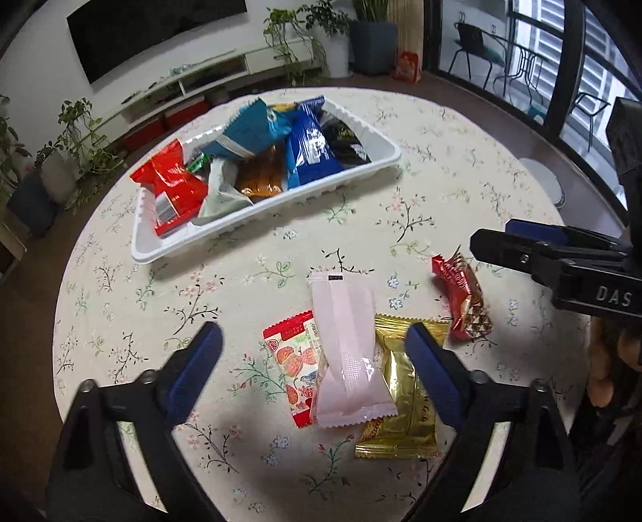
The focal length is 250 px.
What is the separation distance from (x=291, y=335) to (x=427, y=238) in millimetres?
142

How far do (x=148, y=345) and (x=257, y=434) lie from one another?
0.12 m

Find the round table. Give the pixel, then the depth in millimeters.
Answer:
(441, 160), 265 millimeters

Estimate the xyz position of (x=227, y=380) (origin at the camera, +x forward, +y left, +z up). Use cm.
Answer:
(15.7, 6.3, -9.0)

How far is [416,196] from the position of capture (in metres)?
0.23

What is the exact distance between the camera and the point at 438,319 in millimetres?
165

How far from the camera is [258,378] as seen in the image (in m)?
0.16

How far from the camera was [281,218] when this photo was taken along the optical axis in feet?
0.77

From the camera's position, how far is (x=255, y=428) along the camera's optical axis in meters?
0.14

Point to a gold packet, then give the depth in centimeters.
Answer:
[401,406], 12.0 centimeters

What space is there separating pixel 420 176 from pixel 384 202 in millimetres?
64

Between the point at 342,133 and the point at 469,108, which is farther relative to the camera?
the point at 469,108

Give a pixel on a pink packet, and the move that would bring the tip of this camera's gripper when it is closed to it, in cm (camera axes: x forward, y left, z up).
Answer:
(344, 357), offset (0.5, -1.9, -2.3)

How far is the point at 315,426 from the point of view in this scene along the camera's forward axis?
5.30 inches

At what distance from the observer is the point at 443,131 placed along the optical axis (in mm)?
305

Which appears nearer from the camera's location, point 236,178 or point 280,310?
point 280,310

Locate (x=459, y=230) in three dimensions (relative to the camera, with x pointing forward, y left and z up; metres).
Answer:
(0.206, -0.139, 0.025)

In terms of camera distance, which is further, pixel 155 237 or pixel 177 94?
pixel 177 94

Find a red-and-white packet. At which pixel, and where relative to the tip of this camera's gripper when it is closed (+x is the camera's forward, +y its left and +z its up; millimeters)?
[290, 357], offset (29, 15, -33)

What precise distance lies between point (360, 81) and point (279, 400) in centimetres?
216.1

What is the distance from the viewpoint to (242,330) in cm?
17.8
